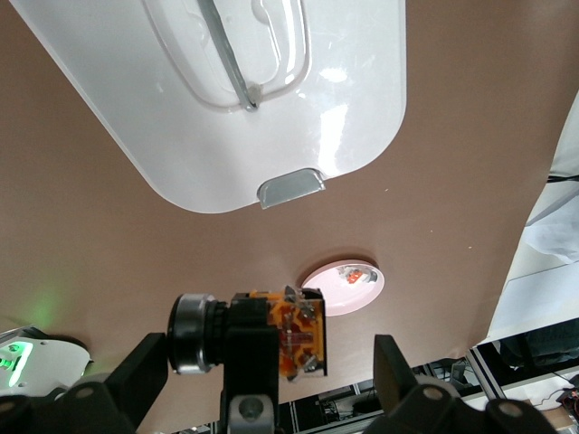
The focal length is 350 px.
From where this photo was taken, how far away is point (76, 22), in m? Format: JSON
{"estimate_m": 0.214}
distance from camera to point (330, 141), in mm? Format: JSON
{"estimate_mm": 305}
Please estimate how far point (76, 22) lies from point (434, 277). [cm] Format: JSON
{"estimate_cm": 77.2}
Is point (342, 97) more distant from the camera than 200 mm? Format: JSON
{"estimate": true}
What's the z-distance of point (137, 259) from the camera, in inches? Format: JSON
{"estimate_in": 22.9}
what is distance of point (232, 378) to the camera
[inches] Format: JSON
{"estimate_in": 5.4}
